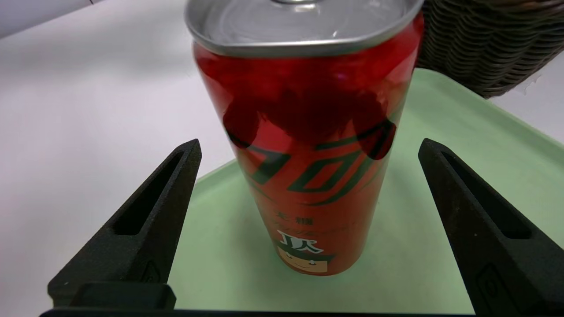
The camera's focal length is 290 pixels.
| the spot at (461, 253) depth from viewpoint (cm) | 8.7 |
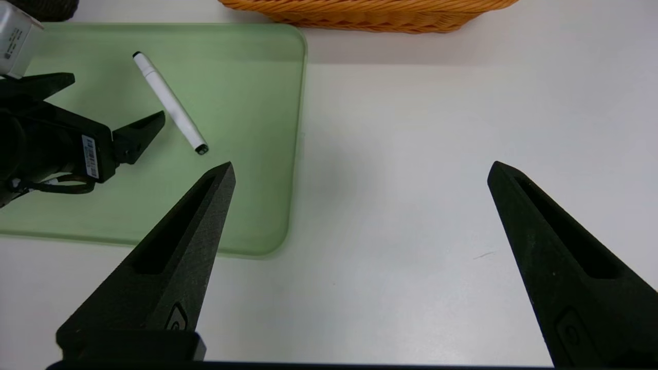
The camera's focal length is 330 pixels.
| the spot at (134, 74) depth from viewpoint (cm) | 40.5 |
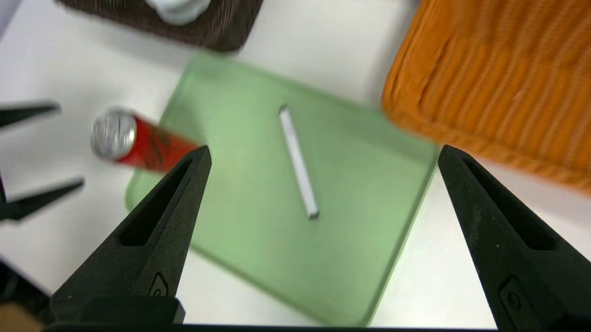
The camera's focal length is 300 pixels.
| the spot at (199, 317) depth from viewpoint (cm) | 39.5 |
